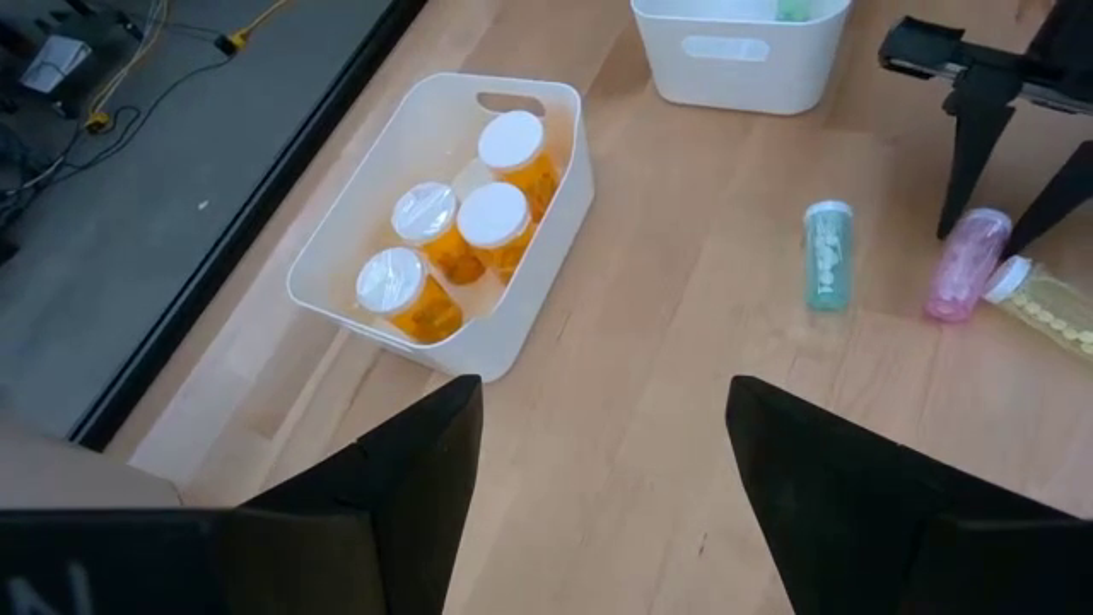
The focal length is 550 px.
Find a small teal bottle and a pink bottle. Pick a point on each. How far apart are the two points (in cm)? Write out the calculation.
Small teal bottle: at (829, 216), depth ≈ 33.3 cm
Pink bottle: at (977, 240), depth ≈ 30.4 cm
Difference across the image ≈ 7.1 cm
Depth difference = 33.3 − 30.4 = 2.9 cm
Straight-line distance = √(difference across the image² + depth difference²) = √(7.1² + 2.9²) = 7.7 cm
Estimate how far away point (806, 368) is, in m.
0.32
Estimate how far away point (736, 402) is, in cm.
10.2
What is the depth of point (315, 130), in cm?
53.9
